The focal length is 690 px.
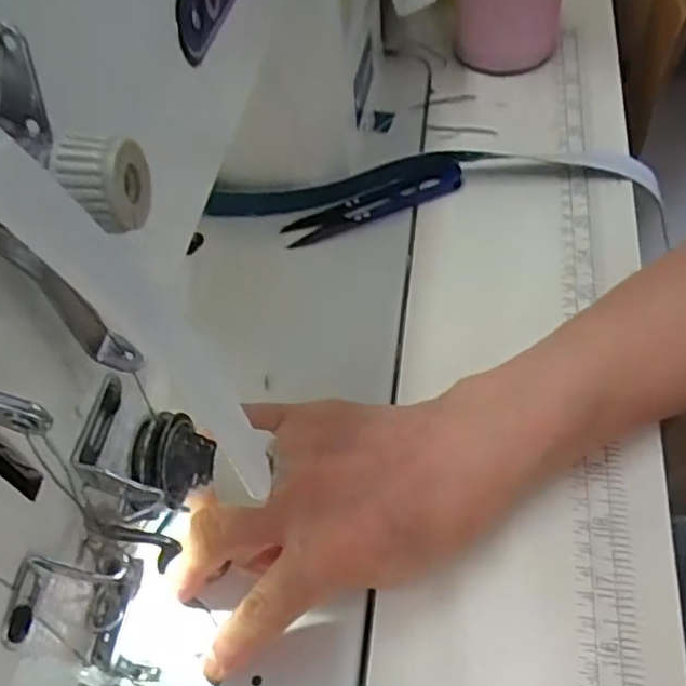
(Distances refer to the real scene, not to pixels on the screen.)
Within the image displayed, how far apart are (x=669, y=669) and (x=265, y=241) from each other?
28.1cm

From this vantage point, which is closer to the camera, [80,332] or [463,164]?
[80,332]

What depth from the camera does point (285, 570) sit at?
236 mm

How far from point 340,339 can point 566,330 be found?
0.468ft

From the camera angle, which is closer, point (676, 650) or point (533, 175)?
point (676, 650)

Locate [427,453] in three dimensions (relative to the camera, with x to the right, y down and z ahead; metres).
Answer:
(0.031, 0.041, 0.251)

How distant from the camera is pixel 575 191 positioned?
39.9 cm

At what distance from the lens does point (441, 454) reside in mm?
252

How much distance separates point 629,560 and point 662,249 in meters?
0.24

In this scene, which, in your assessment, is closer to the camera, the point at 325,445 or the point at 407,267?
the point at 325,445

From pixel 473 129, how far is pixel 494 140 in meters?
0.01

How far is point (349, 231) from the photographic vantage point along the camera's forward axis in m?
0.40

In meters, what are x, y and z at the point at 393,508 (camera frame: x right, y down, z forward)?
(0.018, 0.058, 0.238)

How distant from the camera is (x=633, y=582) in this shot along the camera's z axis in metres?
0.26

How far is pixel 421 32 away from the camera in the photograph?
1.567ft

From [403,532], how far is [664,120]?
1.693 ft

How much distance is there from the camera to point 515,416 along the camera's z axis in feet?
0.87

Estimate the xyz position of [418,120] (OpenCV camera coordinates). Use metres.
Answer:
(0.048, -0.139, 0.450)

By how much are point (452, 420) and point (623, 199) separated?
0.23 metres

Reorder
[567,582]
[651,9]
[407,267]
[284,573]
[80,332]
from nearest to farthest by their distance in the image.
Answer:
[80,332], [284,573], [567,582], [407,267], [651,9]

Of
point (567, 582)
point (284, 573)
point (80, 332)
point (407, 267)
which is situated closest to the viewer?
point (80, 332)

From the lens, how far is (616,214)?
418 mm

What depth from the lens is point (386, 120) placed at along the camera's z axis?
0.45m
